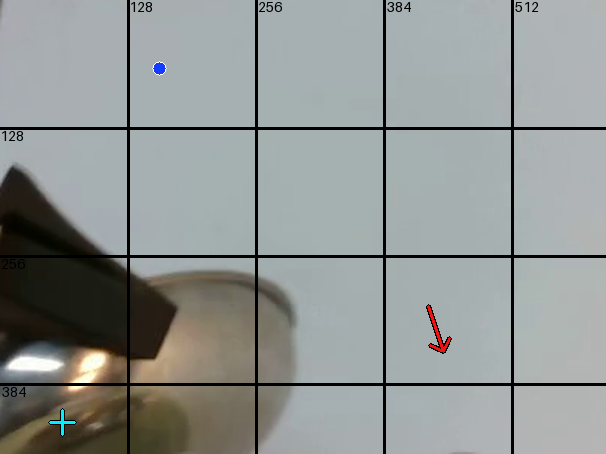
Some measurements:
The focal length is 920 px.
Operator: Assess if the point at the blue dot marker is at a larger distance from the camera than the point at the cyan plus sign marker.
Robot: Yes.
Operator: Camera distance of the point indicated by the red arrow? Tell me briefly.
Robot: 51.2 centimeters from the camera.
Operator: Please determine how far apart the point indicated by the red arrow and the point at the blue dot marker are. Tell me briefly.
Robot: Somewhere around 26.9 centimeters.
